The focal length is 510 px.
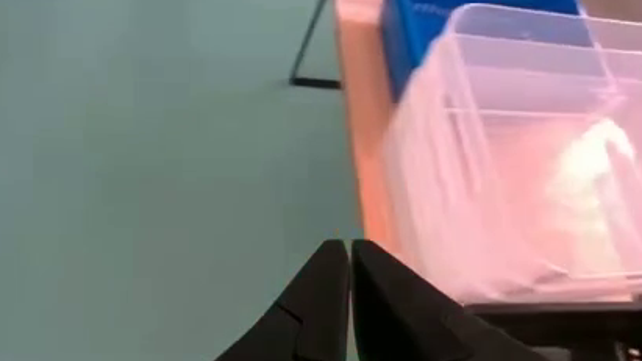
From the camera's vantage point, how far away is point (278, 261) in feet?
1.514

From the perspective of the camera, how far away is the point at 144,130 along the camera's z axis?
0.480 m

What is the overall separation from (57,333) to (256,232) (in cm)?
18.1

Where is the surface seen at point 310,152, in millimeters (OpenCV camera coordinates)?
(-12, -29, 524)

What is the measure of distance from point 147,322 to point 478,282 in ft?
0.907

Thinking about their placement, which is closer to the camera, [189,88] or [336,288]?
[336,288]

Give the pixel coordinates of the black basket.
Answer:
[595,328]

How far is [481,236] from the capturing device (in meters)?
0.238

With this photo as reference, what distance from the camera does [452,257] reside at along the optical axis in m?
0.262

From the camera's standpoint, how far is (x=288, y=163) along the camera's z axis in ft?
1.676

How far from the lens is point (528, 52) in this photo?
0.288m

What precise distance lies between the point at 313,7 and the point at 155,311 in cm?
39.7

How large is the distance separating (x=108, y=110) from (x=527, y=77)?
14.47 inches

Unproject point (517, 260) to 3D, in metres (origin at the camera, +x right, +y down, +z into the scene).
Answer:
(0.087, 0.035, 0.228)

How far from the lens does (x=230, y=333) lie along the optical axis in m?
0.421

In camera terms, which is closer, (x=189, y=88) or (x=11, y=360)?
(x=11, y=360)

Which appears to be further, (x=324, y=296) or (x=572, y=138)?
(x=572, y=138)

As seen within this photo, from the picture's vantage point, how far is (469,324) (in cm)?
7.1
